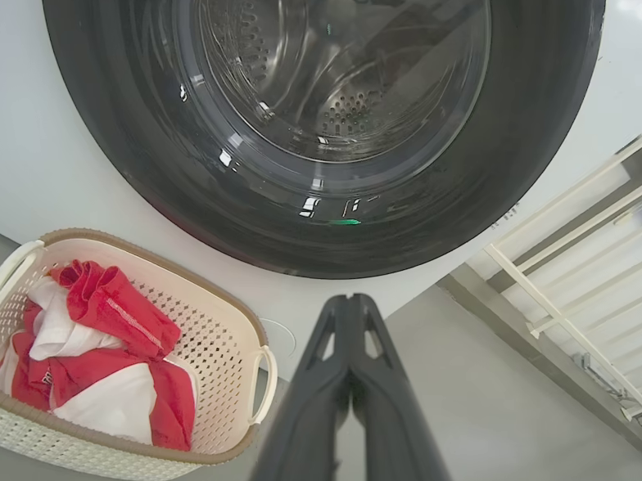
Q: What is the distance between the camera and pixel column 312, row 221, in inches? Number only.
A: 18.7
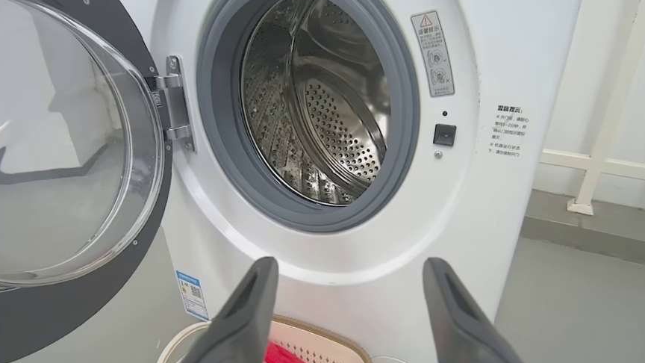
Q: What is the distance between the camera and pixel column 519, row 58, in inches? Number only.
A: 13.3
